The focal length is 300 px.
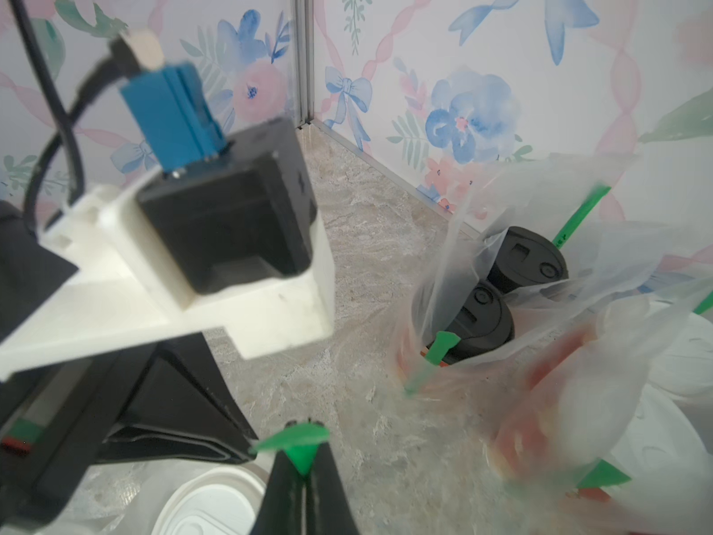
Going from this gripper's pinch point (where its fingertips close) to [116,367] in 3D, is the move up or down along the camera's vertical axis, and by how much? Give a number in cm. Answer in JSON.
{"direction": "up", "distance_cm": 2.2}

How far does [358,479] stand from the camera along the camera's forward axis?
0.361 metres

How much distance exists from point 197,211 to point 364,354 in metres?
0.411

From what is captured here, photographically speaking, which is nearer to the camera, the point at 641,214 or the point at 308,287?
the point at 308,287

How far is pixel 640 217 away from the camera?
44.4 centimetres

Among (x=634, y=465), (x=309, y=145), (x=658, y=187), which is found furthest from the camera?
(x=309, y=145)

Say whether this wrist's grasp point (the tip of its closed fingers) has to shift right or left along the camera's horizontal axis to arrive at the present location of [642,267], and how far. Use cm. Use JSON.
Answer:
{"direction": "right", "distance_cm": 17.8}

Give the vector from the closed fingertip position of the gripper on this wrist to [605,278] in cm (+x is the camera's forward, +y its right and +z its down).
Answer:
(12.7, 17.3, -4.4)

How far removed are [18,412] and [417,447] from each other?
403 mm

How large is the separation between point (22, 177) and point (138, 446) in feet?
1.913

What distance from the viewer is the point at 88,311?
6.9 centimetres

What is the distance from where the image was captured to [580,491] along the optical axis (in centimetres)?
22.4

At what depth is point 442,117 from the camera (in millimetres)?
545

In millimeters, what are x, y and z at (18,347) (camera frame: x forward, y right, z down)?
(65, -87, 19)

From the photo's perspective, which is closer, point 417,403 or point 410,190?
point 417,403

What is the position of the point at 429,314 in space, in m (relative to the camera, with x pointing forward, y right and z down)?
(0.251, 0.056, 0.035)

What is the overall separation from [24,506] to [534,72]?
22.03 inches

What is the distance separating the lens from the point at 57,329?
67 mm

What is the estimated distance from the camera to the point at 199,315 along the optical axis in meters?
0.061

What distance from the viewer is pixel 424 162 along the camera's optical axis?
2.017ft

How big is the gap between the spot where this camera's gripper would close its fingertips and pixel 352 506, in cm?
32.5

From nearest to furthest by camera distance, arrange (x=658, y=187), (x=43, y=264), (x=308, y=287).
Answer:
(x=308, y=287) → (x=43, y=264) → (x=658, y=187)

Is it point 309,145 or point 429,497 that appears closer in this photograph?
point 429,497

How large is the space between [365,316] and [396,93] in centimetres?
39.5

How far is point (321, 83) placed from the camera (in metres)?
0.698

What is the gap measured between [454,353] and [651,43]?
36.5 cm

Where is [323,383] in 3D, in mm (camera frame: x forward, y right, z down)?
(412, -49, 150)
